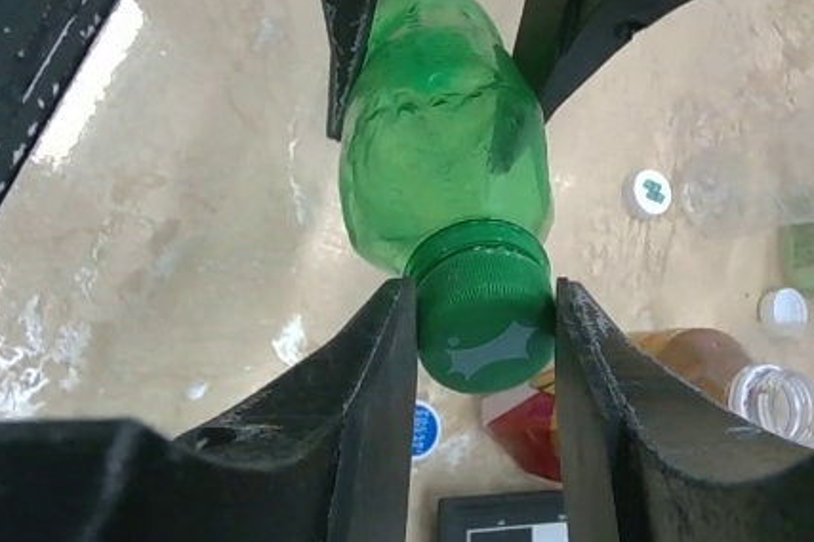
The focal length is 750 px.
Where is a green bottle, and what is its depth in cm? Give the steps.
Position in the image: (443, 168)
Edge pixels: (342, 192), (548, 189)
Apparent size = sqrt((548 - 342)**2 + (192 - 189)**2) = 206 px
Physical size ~ 5.1 cm
Distance = focal length * physical size / apparent size = 750 * 5.1 / 206 = 18.6 cm
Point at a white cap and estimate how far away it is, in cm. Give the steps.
Position in the image: (780, 306)
Edge pixels: (759, 306), (807, 306)
Apparent size = 807 - 759 = 48 px
Physical size ~ 3.3 cm
Distance = focal length * physical size / apparent size = 750 * 3.3 / 48 = 51.6 cm
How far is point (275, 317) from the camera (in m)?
0.364
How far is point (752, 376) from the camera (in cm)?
26.6
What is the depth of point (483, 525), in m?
0.367
